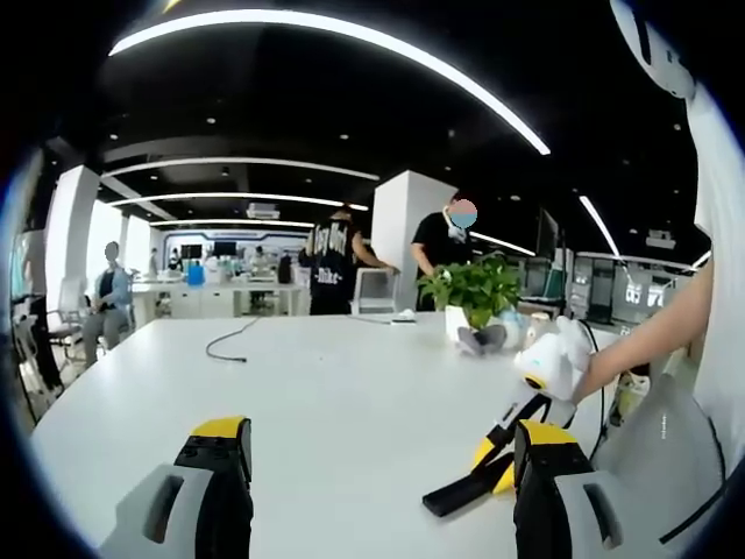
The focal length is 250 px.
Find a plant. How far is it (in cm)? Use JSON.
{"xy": [484, 288], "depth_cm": 73.2}
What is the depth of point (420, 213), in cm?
341.5
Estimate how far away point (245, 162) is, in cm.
293.5
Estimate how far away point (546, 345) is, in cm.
19.7
